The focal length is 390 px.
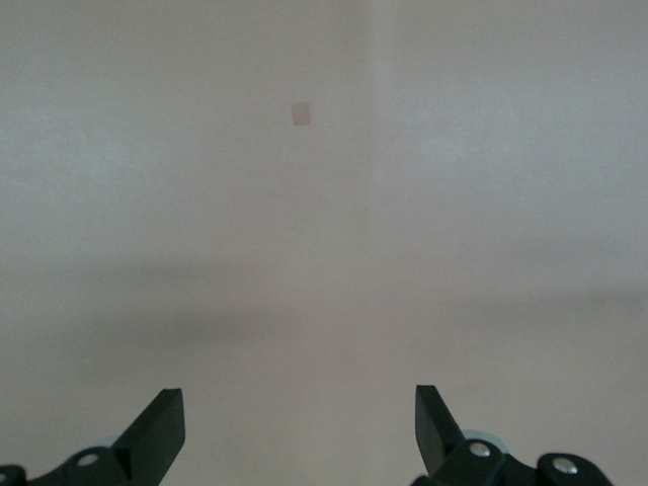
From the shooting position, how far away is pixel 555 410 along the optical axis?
60.4 cm

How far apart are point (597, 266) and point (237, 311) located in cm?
53.3

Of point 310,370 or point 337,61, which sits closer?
point 337,61

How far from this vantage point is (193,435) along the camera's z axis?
0.587 meters

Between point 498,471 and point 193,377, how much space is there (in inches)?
21.68

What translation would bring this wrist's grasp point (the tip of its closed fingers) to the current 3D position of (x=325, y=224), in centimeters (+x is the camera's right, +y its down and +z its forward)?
(0.8, -9.5, 38.7)

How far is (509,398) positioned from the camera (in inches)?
23.56

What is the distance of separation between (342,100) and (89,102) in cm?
33.7

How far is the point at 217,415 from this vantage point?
1.918 ft

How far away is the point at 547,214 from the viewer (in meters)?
0.561

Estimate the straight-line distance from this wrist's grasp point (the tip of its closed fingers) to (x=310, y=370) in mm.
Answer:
434

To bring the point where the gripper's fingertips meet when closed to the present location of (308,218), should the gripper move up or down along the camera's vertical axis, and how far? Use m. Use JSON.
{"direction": "up", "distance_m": 0.103}

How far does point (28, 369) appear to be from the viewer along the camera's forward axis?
1.843 feet

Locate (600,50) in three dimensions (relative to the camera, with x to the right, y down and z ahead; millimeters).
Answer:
(375, -270, 533)

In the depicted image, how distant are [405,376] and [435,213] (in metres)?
0.247

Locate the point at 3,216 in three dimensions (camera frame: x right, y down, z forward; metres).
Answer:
(-0.442, -0.043, 0.532)

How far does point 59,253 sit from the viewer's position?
542mm

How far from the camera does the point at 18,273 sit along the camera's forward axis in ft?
1.782

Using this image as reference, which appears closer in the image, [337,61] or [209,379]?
[337,61]

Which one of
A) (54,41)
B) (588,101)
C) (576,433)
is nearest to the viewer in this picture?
(54,41)

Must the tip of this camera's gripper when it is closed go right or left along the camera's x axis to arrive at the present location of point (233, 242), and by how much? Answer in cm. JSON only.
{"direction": "left", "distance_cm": 12.1}

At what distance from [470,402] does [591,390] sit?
0.191 metres

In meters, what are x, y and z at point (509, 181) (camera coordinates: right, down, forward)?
(0.259, -0.093, 0.553)

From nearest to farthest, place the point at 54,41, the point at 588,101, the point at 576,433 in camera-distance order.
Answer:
the point at 54,41 < the point at 588,101 < the point at 576,433

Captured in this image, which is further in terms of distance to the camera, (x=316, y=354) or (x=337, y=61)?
(x=316, y=354)

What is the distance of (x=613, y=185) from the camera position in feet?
1.834

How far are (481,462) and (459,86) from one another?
1.744ft
